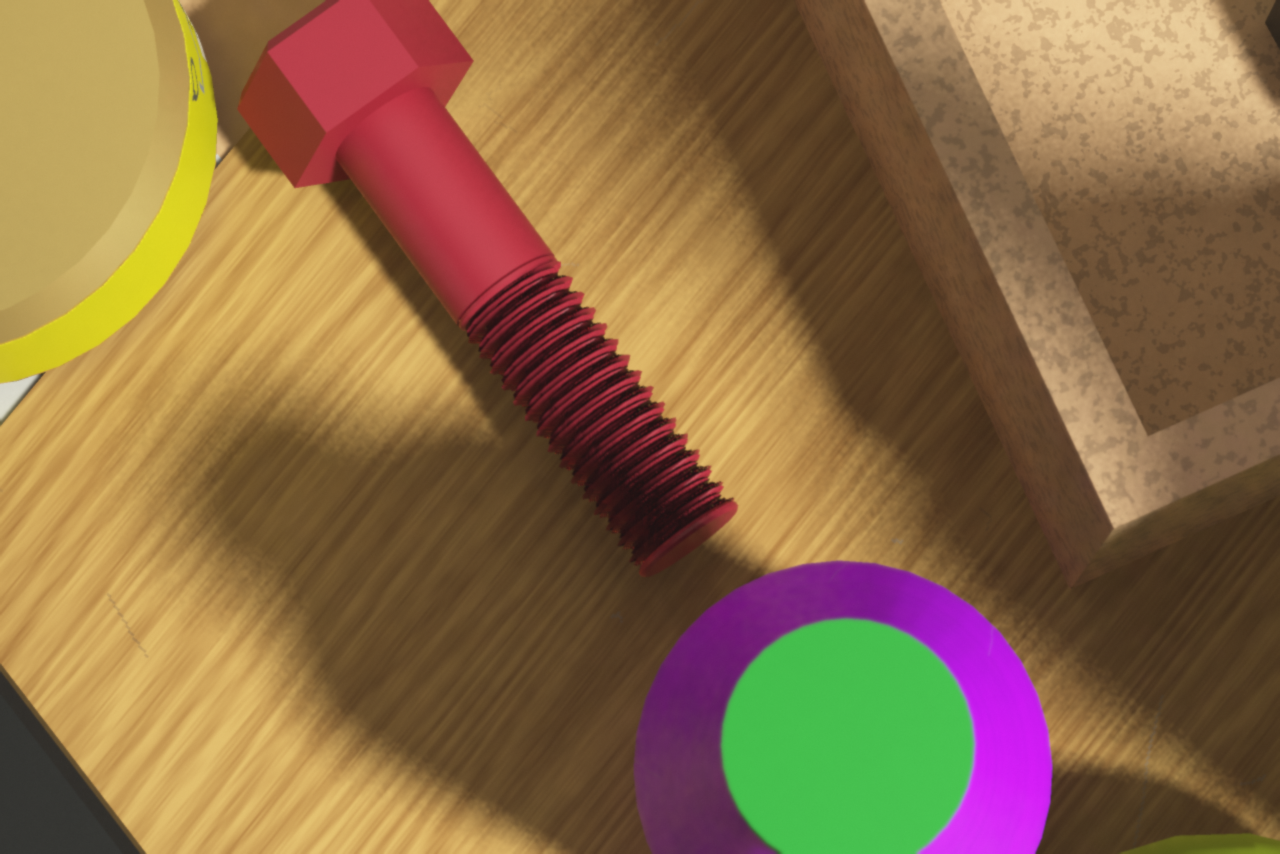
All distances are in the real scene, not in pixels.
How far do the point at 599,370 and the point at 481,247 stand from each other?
0.03 meters

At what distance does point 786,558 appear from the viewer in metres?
0.55

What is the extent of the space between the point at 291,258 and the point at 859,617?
0.17m

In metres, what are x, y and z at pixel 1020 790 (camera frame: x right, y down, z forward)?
(0.049, 0.047, 0.429)

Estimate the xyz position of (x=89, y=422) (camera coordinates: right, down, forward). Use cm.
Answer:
(-9.2, -0.1, 55.5)

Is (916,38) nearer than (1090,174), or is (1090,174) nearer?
(916,38)

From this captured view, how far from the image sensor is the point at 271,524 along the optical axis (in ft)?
1.81

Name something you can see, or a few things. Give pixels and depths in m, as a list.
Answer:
- bottle (842, 724): 0.396 m

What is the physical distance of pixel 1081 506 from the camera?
49.1 centimetres

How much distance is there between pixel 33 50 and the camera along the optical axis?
530mm

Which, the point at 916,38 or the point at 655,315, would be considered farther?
the point at 655,315

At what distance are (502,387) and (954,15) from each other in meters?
0.10

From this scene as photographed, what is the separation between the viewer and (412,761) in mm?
544

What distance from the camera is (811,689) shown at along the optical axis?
0.40 meters

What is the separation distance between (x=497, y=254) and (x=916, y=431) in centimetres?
7.6

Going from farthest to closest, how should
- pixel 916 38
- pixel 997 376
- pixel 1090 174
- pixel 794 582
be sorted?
1. pixel 1090 174
2. pixel 997 376
3. pixel 916 38
4. pixel 794 582

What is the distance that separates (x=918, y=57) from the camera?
0.48 m

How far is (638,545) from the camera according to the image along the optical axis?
0.53 metres
